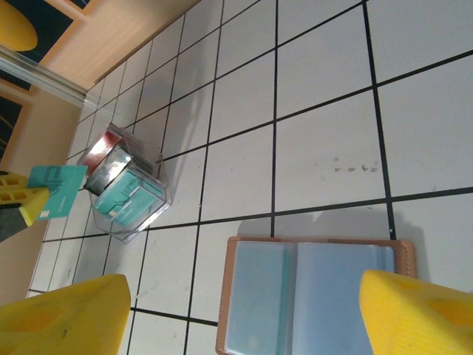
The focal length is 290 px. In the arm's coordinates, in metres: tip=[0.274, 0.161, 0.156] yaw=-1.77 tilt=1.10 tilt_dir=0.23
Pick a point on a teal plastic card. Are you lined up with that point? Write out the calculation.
Teal plastic card: pixel (63, 180)
Where the gripper would land if it went straight down: (381, 308)
Error right in the image ≈ -0.259 m
Error up in the image ≈ 0.135 m
Image right, in the arm's axes = (cos(yaw), sin(yaw)) = (cos(-1.77), sin(-1.77)) = (-0.198, -0.980)
Image up, in the arm's axes = (-sin(yaw), cos(yaw)) = (0.980, -0.198)
Move = error right × image right + error up × image up = -0.259 × (-0.198, -0.980) + 0.135 × (0.980, -0.198) = (0.184, 0.227) m
Target = tip + move = (0.274, 0.161) + (0.184, 0.227) = (0.458, 0.388) m
Distance to move = √(0.184² + 0.227²) = 0.292 m
Lined up (within 0.02 m)? 0.292 ≥ 0.02, so no
